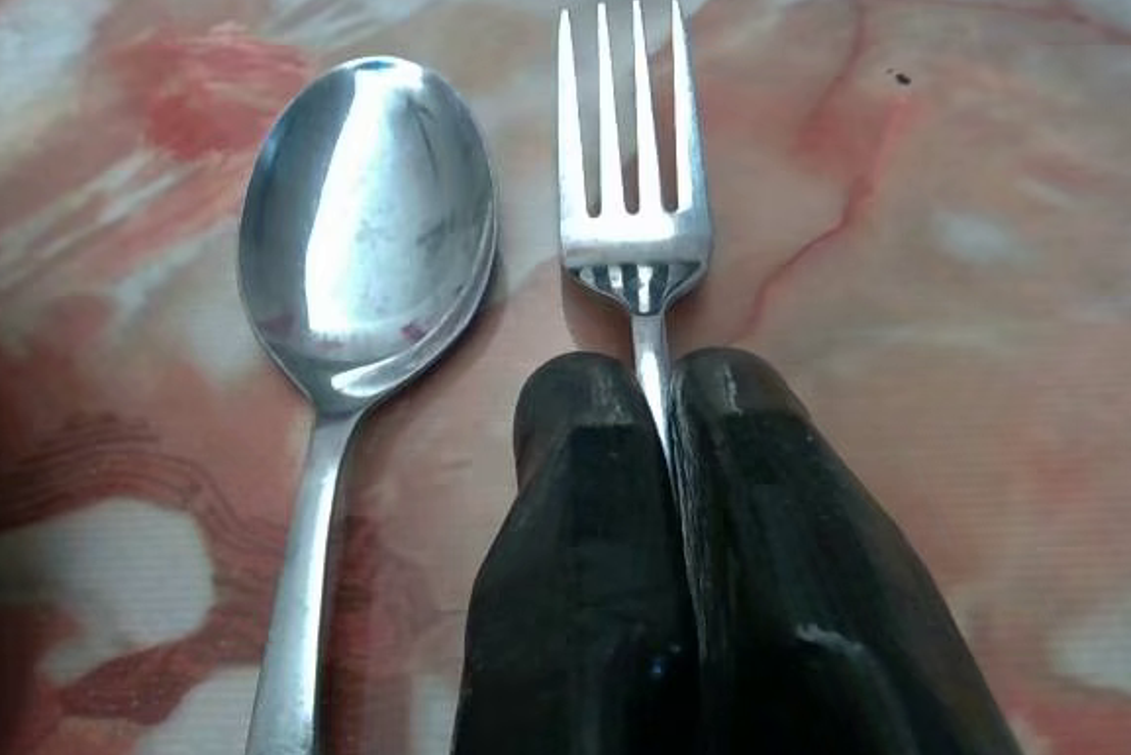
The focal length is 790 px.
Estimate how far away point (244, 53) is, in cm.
17.4
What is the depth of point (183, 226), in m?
0.146
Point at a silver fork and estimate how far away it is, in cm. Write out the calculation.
Location: (641, 257)
Endpoints: (562, 231), (711, 226)
Size in the image = √((711 - 562)² + (231 - 226)²) = 149 px
True size ≈ 2.6 cm
Distance from the camera = focal length × true size / size in the image = 790 × 2.6 / 149 = 13.8 cm
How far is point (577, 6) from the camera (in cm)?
17.3
